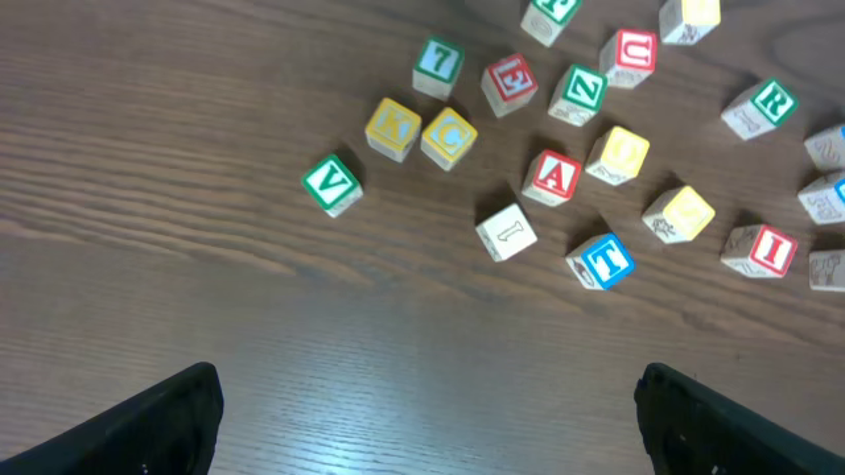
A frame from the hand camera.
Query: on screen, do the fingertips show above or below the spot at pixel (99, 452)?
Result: Above
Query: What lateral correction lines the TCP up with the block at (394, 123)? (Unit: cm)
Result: left by 2.2
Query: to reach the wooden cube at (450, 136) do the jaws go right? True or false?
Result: True
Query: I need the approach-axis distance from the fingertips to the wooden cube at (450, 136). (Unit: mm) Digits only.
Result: 233
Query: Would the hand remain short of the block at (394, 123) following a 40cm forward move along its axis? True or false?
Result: False
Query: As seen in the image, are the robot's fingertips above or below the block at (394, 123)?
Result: Below
